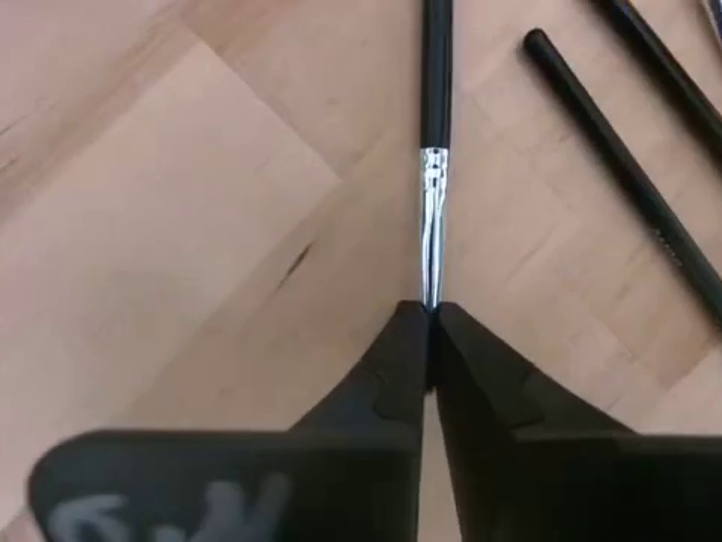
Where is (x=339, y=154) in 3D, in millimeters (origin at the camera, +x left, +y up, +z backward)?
(4, 24, -100)

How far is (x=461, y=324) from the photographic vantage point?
91mm

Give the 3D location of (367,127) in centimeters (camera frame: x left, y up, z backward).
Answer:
(-0.2, 2.9, -10.0)

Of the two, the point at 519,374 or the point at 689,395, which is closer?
the point at 519,374

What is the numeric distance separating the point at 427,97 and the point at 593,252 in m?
0.050

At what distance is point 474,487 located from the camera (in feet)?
0.242

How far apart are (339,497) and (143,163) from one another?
0.276 ft

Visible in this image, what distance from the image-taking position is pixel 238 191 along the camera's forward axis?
0.099 metres

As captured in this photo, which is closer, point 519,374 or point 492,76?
point 519,374

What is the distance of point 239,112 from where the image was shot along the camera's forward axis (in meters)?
0.098

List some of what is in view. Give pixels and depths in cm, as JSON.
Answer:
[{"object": "thin black-handled paintbrush", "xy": [435, 91], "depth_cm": 9.7}, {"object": "wooden table", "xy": [94, 226], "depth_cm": 9.8}]

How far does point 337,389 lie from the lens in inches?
2.68

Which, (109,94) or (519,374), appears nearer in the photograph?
(519,374)

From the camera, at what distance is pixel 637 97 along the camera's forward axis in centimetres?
10.4

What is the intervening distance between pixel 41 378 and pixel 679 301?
5.46 inches

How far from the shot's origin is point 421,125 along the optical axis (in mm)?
99

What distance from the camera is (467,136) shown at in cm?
10.2
